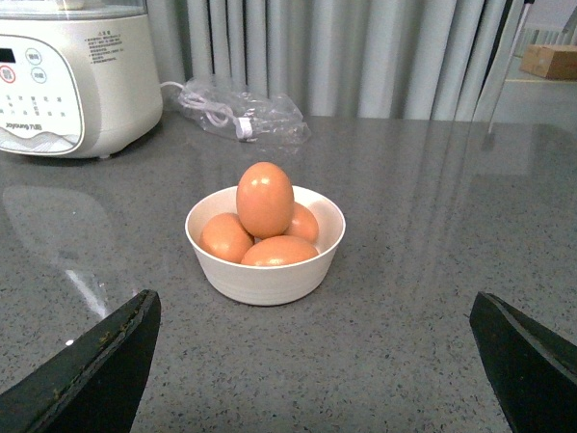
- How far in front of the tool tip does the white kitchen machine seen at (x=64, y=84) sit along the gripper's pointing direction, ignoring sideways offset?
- Around 35.3 cm forward.
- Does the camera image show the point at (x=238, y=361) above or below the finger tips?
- In the camera image, the point at (x=238, y=361) is below the finger tips.
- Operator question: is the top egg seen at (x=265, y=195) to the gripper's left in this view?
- Yes
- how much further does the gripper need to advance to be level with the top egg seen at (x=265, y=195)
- The top egg seen at (x=265, y=195) is 16.2 cm ahead.
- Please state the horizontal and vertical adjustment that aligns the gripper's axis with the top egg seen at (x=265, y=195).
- To center the top egg seen at (x=265, y=195) on the tool axis, the gripper moves 1.7 cm left and 5.1 cm down.
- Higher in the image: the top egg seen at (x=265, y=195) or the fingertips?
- The top egg seen at (x=265, y=195) is higher in the image.
